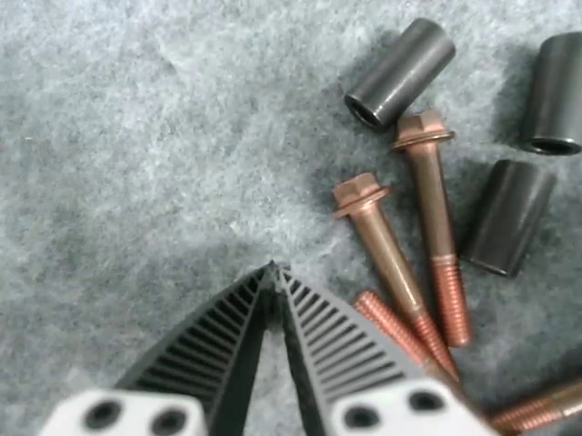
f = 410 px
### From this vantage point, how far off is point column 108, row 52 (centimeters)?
14.9 cm.

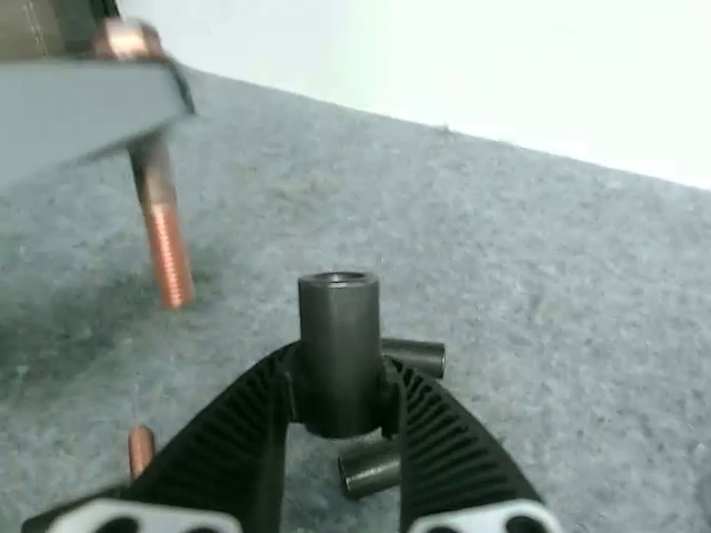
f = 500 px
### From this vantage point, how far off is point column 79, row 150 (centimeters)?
9.3 cm.

